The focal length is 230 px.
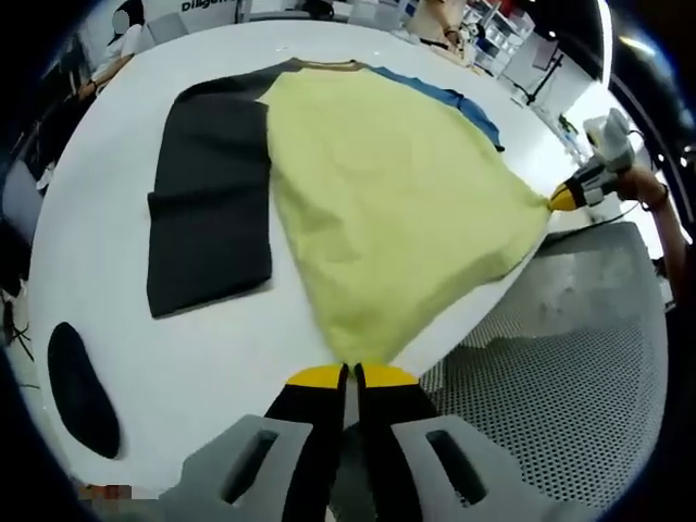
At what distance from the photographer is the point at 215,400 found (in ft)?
0.311

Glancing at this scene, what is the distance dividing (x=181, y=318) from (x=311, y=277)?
8.7 cm

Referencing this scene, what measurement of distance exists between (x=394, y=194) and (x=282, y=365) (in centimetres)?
15.2

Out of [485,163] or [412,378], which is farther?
[485,163]

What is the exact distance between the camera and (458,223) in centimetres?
19.3

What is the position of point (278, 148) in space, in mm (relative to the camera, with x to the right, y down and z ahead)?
(-61, -92, 167)

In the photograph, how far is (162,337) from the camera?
0.321 feet

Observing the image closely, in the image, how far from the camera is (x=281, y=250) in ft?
0.464

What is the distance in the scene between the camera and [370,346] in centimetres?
12.9

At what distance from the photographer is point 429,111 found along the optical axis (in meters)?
0.286

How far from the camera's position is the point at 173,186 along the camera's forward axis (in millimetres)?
132

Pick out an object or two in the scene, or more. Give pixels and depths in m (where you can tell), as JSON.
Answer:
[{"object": "seated person", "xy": [120, 33]}, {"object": "dark grey sleeve", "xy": [212, 207], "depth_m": 0.135}, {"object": "yellow-bodied shirt", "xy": [392, 207], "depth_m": 0.177}, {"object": "white table", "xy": [131, 348]}]

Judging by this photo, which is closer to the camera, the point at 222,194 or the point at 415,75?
the point at 222,194

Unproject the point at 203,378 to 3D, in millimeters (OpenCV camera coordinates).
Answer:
(-85, 67, 98)

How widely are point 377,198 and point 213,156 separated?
141mm

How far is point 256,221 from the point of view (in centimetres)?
14.2

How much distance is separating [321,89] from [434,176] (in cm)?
18.1

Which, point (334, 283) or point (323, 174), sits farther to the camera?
point (323, 174)
